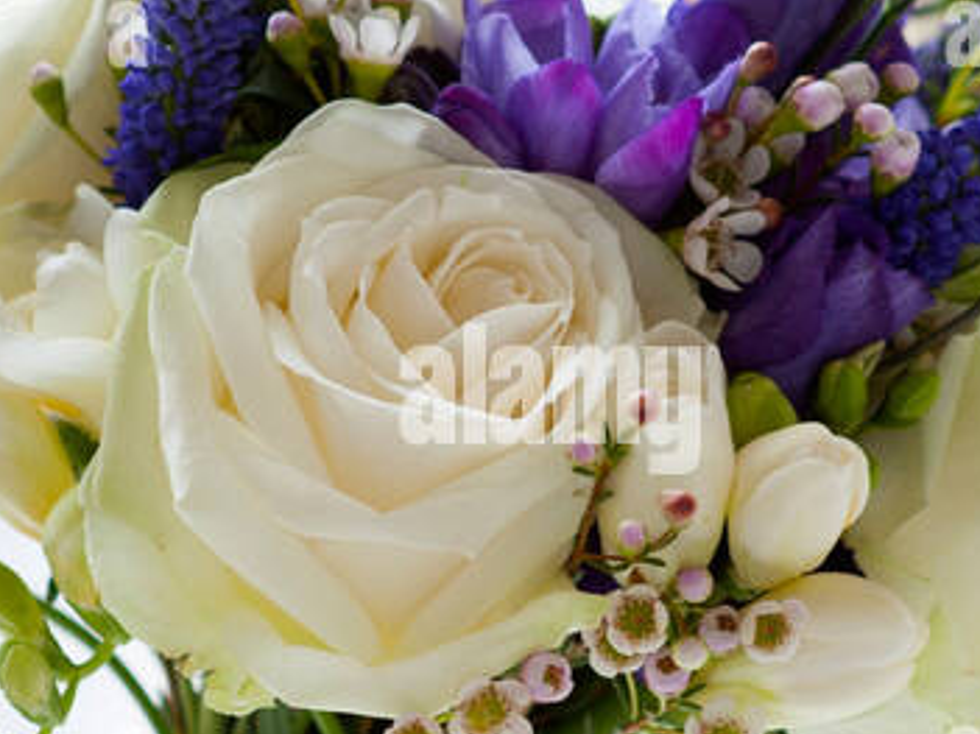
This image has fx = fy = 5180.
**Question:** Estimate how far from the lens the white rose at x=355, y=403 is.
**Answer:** I'd estimate 23.8 inches.

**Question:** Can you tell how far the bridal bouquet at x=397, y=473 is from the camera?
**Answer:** Somewhere near 23.9 inches.

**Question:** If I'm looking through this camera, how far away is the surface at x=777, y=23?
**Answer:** Close to 25.1 inches.

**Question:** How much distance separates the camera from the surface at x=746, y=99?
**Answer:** About 24.7 inches from the camera.

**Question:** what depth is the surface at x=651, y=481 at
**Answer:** 24.3 inches or so.

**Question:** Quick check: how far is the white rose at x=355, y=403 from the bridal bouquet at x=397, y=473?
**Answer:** About 0.4 inches apart.

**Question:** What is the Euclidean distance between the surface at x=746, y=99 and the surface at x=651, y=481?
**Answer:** My estimate is 1.9 inches.

